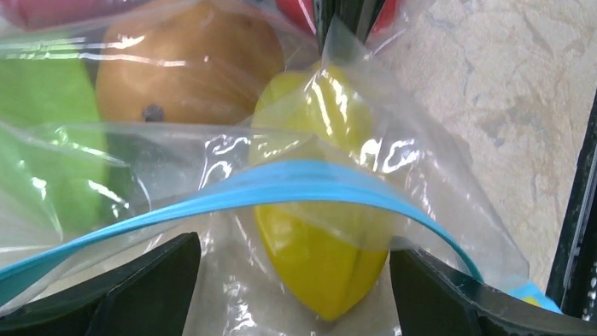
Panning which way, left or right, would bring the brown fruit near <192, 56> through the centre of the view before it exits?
left
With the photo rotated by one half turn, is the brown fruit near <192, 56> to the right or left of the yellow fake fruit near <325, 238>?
right
